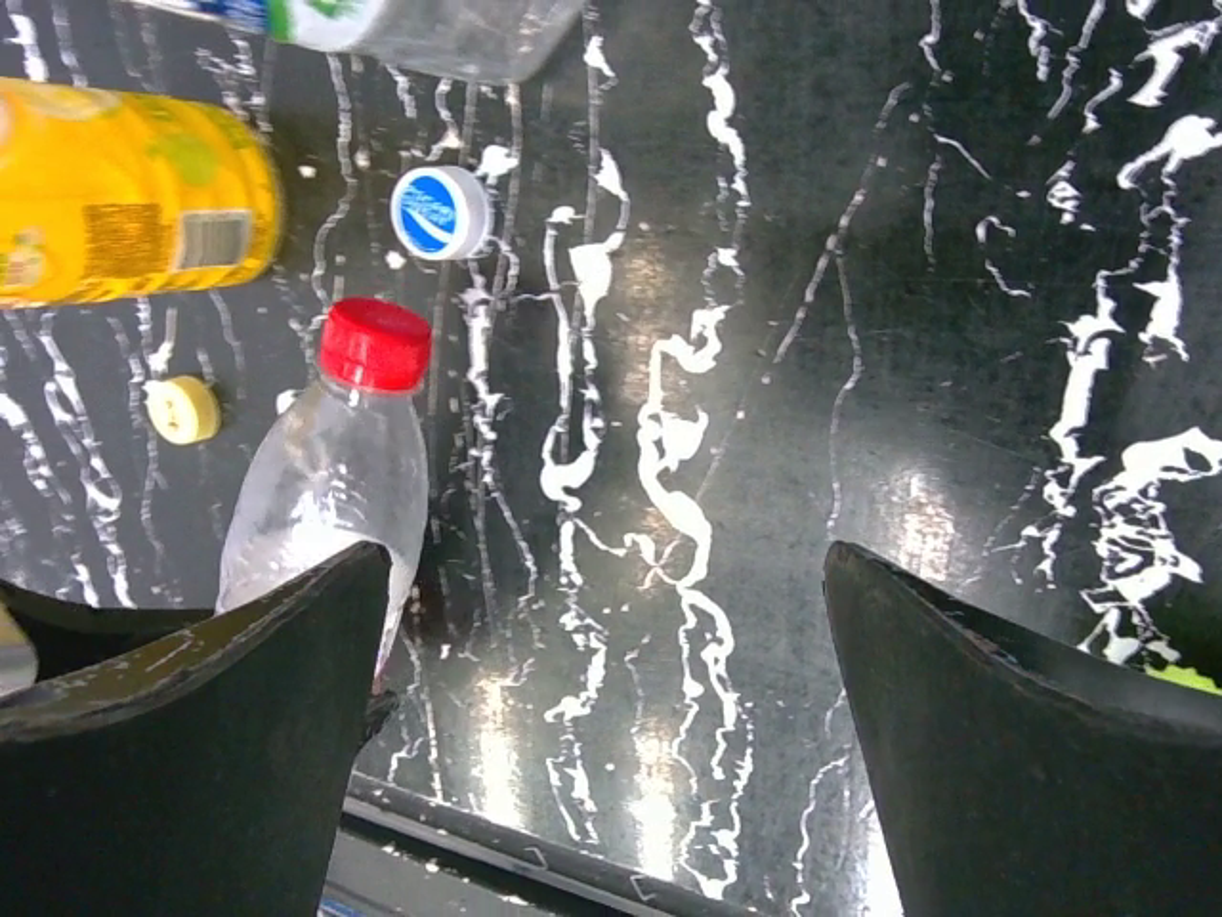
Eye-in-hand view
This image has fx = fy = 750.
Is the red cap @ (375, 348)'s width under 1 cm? Nope
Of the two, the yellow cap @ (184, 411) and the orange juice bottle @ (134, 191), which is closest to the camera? The orange juice bottle is nearer the lens.
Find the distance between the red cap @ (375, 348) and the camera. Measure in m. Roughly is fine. Maybe 0.22 m.
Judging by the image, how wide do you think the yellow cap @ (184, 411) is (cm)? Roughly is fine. roughly 3 cm
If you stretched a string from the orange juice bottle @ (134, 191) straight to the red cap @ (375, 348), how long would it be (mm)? Straight line: 96 mm.
